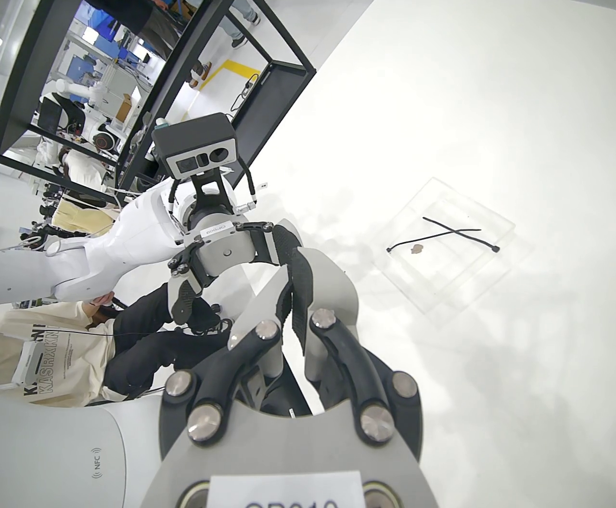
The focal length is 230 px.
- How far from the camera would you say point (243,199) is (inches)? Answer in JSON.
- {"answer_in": 20.0}
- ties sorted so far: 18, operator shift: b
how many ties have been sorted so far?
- 18 ties
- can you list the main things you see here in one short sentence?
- there's a gripper, another robot arm with a camera on it, a white table, a clear square tray with two thin black ties, black metal shelving and some people in the background.
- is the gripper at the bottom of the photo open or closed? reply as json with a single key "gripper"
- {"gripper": "closed"}
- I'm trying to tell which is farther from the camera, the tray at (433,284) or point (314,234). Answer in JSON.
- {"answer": "point (314,234)"}
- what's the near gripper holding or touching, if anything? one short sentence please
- it doesn't look like it's holding anything.
